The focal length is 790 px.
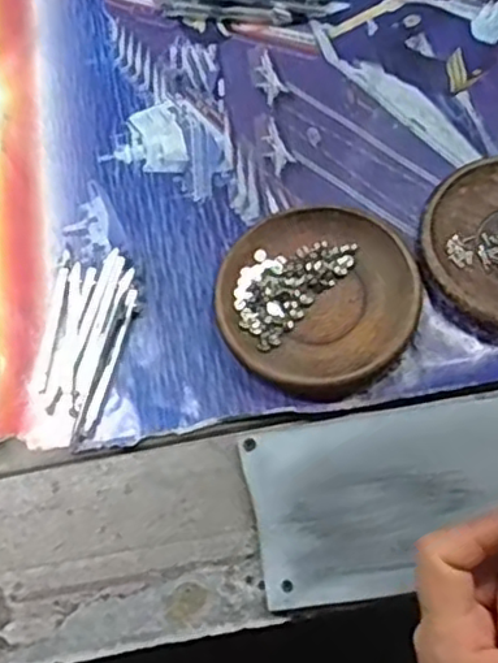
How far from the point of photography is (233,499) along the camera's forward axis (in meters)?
0.42

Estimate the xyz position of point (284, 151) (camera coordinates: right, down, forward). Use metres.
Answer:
(0.023, -0.115, 0.507)

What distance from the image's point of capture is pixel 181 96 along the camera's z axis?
1.747ft

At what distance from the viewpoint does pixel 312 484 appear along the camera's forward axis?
0.41 metres

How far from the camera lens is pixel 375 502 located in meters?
0.40

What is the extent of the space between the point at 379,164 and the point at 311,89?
7.3cm

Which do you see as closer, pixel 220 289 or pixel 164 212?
pixel 220 289

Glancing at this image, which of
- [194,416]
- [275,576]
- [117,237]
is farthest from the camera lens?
[117,237]

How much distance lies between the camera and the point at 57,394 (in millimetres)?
452

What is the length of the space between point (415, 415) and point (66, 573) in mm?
202

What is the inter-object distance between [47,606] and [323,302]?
222mm

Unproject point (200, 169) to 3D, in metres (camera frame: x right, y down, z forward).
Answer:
(-0.030, -0.103, 0.509)

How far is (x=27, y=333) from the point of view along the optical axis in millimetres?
470

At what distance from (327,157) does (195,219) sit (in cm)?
9.2

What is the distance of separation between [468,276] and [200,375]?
16.3 cm

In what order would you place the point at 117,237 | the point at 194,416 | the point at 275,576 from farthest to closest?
the point at 117,237, the point at 194,416, the point at 275,576

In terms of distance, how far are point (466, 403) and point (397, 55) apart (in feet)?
0.81

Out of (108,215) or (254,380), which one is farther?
(108,215)

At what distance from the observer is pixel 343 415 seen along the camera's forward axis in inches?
16.90

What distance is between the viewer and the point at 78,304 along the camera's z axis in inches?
18.58

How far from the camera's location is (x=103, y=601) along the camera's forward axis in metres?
0.41

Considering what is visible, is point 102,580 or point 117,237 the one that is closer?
point 102,580

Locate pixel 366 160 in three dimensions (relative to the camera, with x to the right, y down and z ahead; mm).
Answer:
(74, -108, 498)
